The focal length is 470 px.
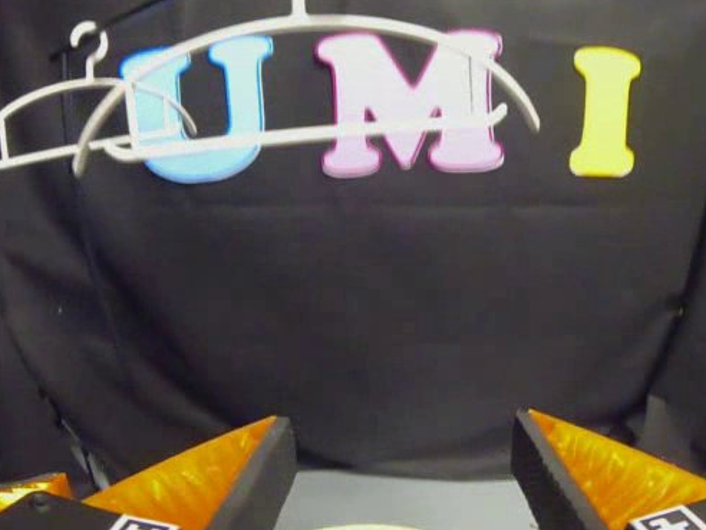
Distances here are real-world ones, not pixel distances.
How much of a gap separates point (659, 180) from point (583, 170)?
216 mm

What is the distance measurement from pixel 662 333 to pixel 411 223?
804 millimetres

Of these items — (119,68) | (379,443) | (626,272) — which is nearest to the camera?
(119,68)

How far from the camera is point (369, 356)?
1.057 m

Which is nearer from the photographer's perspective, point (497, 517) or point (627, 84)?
point (627, 84)

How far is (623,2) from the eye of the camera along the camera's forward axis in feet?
2.283

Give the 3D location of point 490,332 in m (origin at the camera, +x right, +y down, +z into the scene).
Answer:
(0.314, 0.183, 1.024)

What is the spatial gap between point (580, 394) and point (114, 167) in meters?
1.325

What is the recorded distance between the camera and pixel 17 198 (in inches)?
34.83

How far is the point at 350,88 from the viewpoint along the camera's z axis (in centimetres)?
79.9

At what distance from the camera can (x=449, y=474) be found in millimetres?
1194

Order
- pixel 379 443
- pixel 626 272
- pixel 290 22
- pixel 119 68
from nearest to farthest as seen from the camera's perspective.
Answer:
pixel 290 22
pixel 119 68
pixel 626 272
pixel 379 443

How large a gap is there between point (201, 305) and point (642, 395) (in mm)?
1257

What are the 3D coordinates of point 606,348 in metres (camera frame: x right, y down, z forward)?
(0.648, 0.262, 1.051)

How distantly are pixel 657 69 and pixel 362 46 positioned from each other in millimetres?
654

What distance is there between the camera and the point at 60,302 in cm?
101.5

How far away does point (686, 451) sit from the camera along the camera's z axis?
3.131 ft

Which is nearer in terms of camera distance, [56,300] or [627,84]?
[627,84]

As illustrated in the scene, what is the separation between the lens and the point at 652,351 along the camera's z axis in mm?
1069

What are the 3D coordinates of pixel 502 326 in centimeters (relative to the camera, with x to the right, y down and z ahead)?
(34.3, 16.8, 101.8)

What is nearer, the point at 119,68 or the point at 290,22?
the point at 290,22

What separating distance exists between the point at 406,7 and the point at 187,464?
0.873m

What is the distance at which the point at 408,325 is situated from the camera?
1.016m
